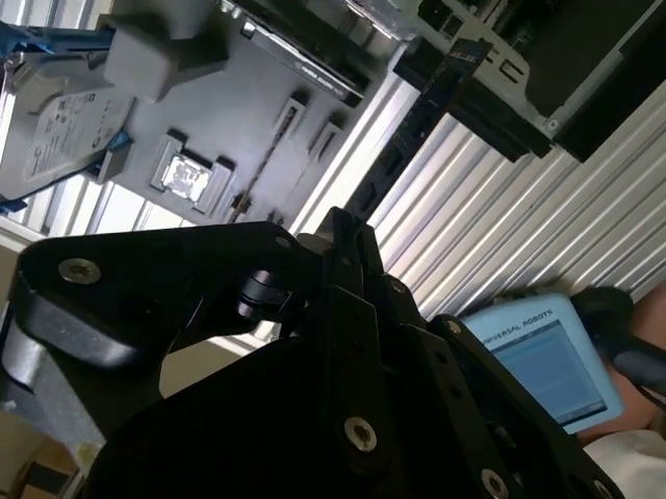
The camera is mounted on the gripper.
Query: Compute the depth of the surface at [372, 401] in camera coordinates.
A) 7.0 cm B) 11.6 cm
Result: A
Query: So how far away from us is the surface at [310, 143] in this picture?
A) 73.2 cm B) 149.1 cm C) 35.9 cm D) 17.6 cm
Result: C
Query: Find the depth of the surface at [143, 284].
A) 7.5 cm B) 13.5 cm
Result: A
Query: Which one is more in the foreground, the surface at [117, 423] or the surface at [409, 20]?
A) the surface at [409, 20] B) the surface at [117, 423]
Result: B
